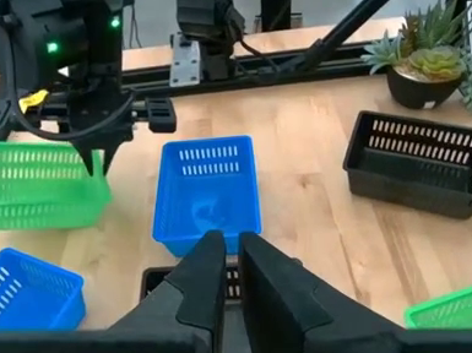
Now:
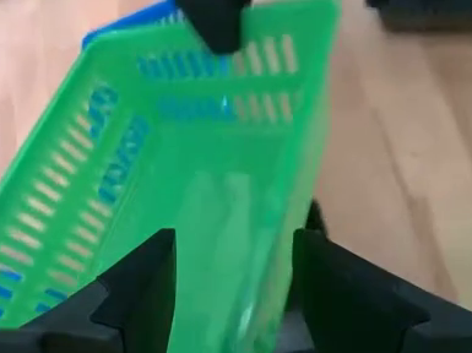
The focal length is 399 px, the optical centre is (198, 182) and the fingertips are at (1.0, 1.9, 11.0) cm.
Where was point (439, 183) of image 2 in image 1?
[376, 284]
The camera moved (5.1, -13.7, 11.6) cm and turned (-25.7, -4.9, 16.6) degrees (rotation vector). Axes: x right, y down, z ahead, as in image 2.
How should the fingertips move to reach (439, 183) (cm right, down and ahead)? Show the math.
Same point in image 1: (376, 284)
Lens distortion: small
With the camera's turn undone = (376, 284) rotated by (25.7, 4.9, -16.6) degrees = (419, 40)
Parallax in y = 40 - 183 = -143 px
Pixels from centre = 40 - 182 = -142 px
Depth = (focal length * move down - pixels from centre * move ahead) / parallax = (399 * (-13.7) - (-142) * 11.6) / (-143) = (-5466.3 - (-1647.2)) / (-143) = -3819.1 / (-143) = 26.7 cm
Right of the camera ~ 16.3 cm
Down from the camera ~ 0.0 cm
Offset = (right, down, depth) - fingertips = (16.3, 0.0, 26.7) - (1.0, 1.9, 11.0) = (15.3, -1.9, 15.7) cm
Is that point where the fingertips would close? no
